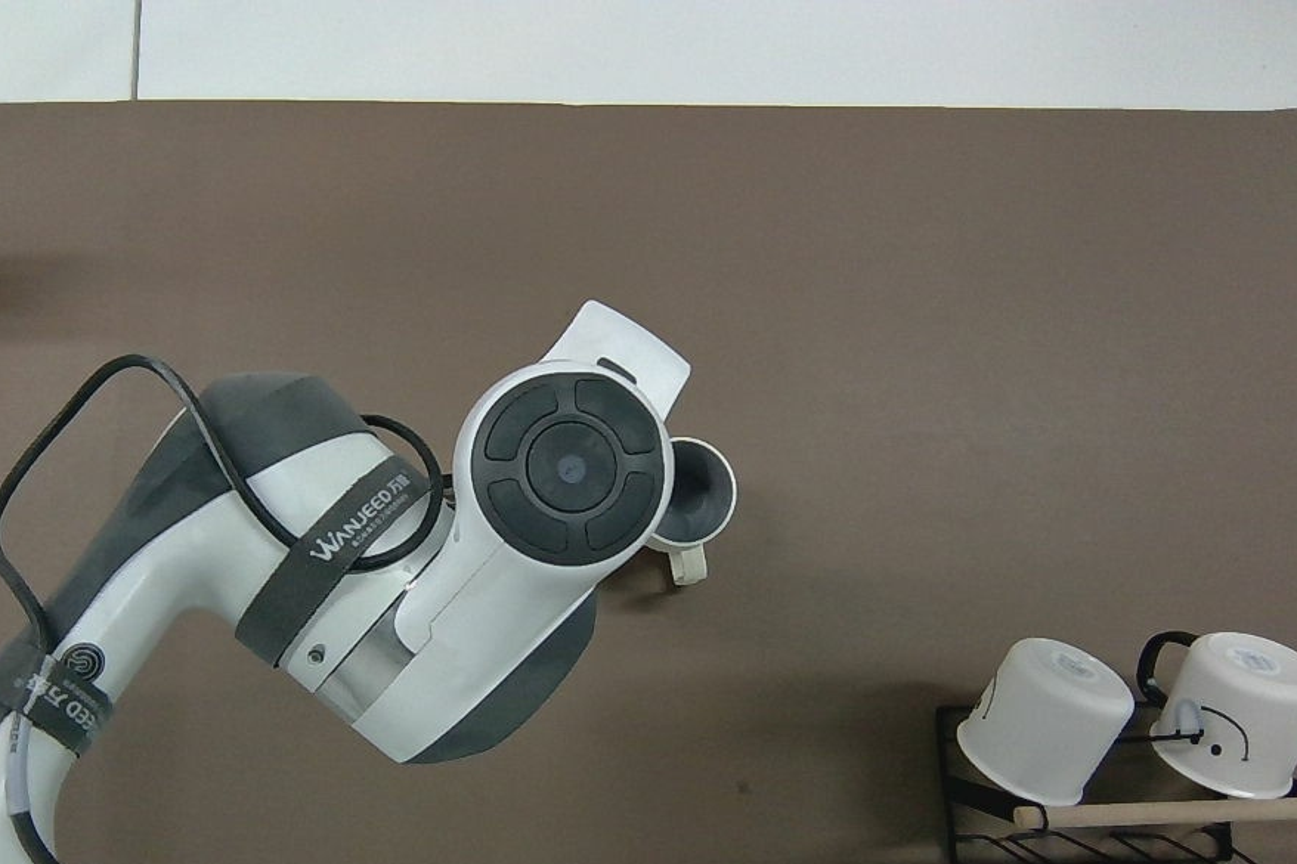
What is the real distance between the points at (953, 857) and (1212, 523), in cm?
35.7
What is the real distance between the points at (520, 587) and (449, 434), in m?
0.527
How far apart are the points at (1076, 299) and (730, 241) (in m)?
0.303
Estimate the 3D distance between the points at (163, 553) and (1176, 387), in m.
0.860
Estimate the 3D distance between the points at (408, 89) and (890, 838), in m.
0.763
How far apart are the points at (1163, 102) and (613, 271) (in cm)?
51.3
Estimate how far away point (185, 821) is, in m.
0.833
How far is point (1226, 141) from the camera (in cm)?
89.2
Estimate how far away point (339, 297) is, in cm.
88.0
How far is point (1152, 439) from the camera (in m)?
0.863
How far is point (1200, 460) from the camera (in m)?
0.859
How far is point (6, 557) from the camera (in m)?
0.849
